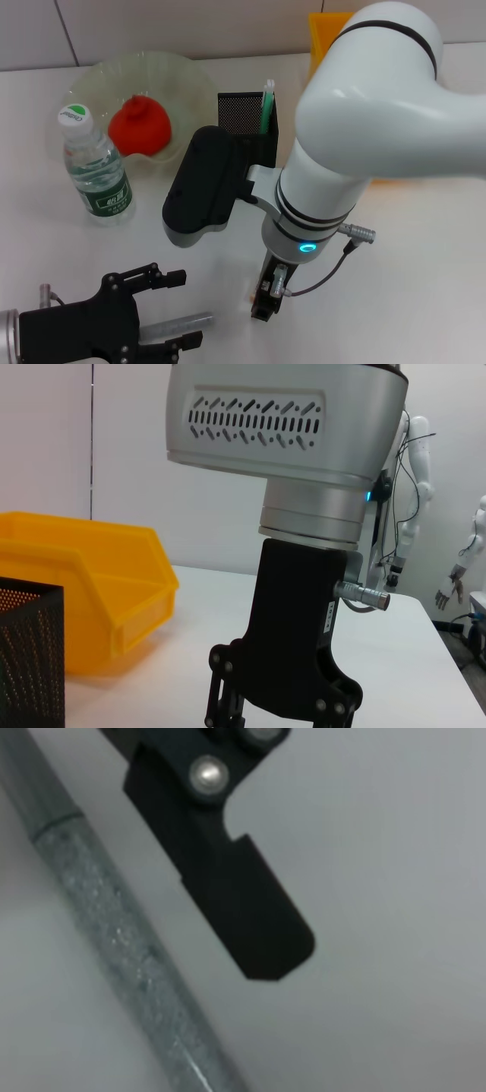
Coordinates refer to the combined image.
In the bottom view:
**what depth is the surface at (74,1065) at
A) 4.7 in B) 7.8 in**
B

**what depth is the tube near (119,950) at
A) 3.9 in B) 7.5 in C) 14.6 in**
B

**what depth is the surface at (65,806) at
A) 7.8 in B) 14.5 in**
A

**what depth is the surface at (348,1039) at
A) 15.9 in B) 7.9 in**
B

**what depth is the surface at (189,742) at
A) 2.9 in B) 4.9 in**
B

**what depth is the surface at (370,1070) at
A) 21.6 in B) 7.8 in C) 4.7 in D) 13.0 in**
B

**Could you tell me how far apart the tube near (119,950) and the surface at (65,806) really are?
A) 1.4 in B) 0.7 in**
A

